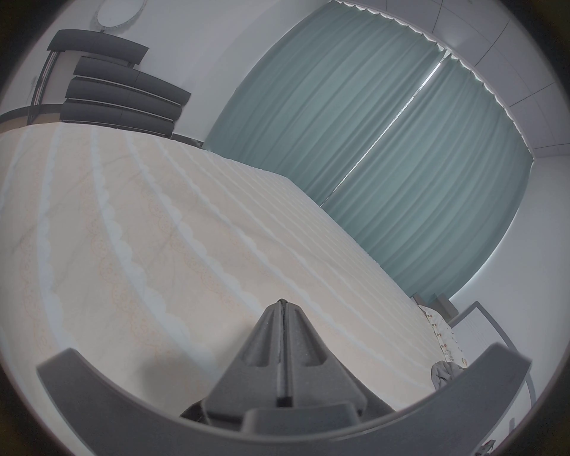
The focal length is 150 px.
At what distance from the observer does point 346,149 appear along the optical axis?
1200 mm

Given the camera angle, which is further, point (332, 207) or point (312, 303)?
point (332, 207)

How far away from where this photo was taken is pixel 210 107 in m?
1.398

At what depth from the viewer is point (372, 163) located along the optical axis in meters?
1.138

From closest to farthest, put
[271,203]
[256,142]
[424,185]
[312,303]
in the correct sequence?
[312,303]
[271,203]
[424,185]
[256,142]

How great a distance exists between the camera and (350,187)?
124.6cm

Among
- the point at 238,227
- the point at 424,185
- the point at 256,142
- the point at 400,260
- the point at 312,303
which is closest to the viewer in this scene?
the point at 312,303

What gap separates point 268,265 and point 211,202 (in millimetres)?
148

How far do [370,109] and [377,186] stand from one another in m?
0.706

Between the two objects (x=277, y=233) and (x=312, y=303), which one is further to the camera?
(x=277, y=233)

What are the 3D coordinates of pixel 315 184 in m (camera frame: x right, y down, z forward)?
(0.276, -0.392, 1.349)

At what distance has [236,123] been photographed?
1.522 meters

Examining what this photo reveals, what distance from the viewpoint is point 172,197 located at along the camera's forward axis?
0.195m

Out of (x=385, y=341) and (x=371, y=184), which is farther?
(x=371, y=184)

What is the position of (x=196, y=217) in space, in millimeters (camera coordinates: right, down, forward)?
(-126, -15, 202)

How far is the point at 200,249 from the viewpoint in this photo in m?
0.167

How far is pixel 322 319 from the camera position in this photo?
20.7cm

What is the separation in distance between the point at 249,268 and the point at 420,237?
61.04 inches

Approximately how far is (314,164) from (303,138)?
0.910ft

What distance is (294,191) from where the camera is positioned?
2.942 ft

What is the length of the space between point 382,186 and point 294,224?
3.647ft

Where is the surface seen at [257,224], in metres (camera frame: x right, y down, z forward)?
(-0.053, -0.007, 0.306)

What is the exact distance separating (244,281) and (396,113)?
1661 millimetres
